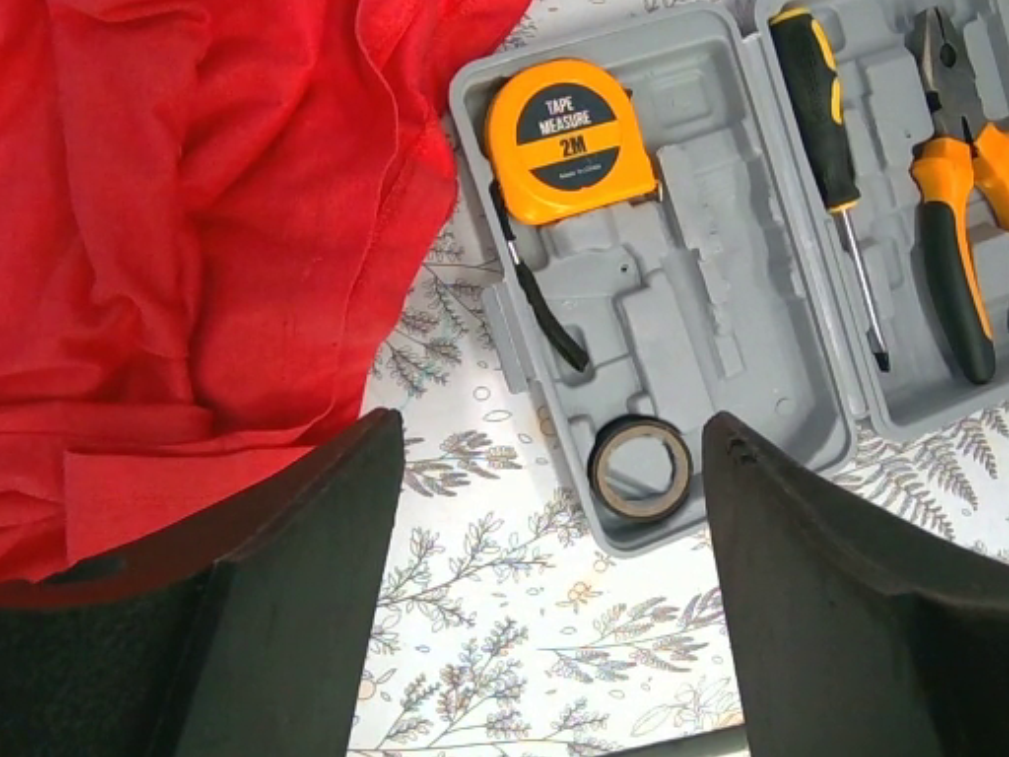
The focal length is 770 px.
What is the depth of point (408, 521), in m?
0.309
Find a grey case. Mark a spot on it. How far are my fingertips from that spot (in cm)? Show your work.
Where the fingertips would meet: pixel (548, 425), depth ≈ 14.9 cm
Grey case: pixel (710, 298), depth ≈ 31.7 cm
Forward = object depth - fingertip depth = 31.7 - 14.9 = 16.8 cm
Right of the fingertips ≈ 6.3 cm
Down from the fingertips ≈ -3.1 cm
Total distance = √(forward² + right² + down²) = √(16.8² + 6.3² + (-3.1)²) = 18.2 cm
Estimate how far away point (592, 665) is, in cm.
32.7
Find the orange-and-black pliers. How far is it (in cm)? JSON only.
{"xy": [968, 152], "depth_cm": 32.8}
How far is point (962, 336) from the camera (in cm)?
33.3
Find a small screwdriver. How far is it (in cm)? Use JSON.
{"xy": [803, 44], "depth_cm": 30.6}
